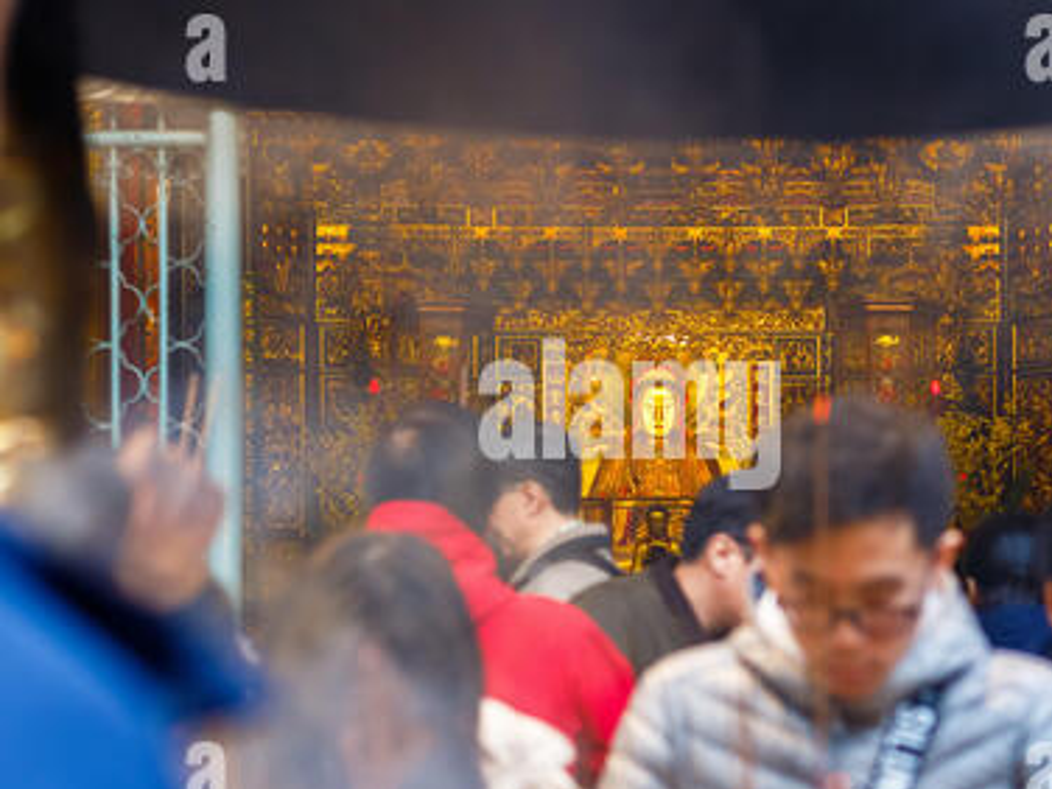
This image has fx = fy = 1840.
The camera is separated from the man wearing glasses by 6.6 feet.
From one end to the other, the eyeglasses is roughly 0.5 feet.
